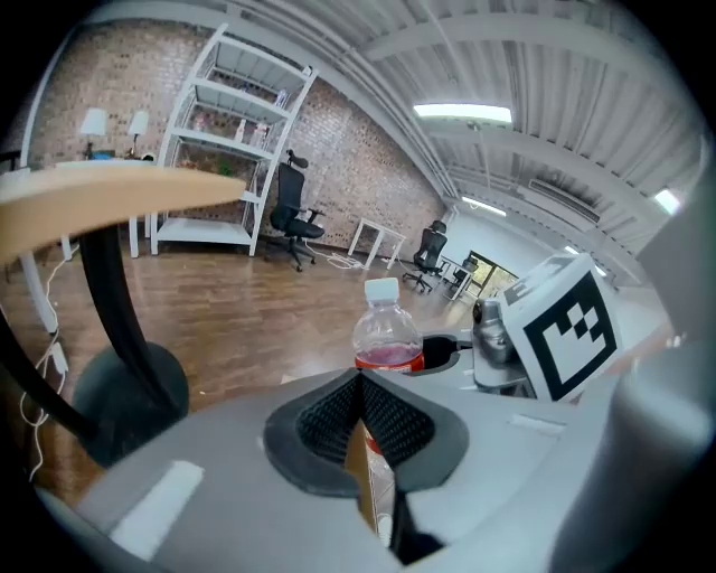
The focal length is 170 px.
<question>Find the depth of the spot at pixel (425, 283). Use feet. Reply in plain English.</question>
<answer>The z-distance from the camera to the spot at pixel (425, 283) is 10.4 feet.</answer>
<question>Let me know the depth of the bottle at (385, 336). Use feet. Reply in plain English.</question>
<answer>The distance from the camera to the bottle at (385, 336) is 0.4 feet.</answer>
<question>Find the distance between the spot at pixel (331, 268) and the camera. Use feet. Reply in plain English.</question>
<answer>The camera is separated from the spot at pixel (331, 268) by 7.4 feet.</answer>
